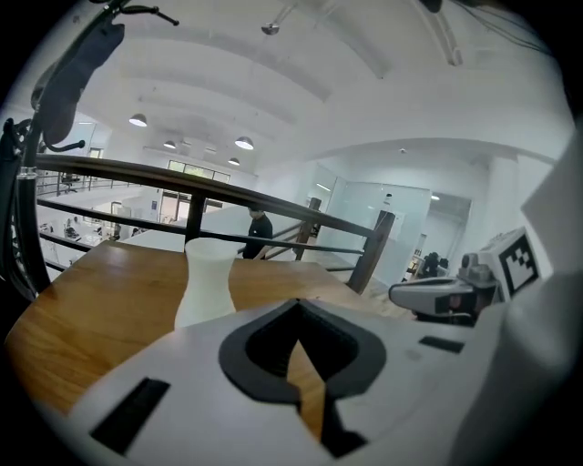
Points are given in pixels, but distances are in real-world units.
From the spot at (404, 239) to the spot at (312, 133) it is 3.16 m.
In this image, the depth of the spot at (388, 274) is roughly 2.82 m.
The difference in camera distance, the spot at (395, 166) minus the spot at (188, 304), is 2.61 m.
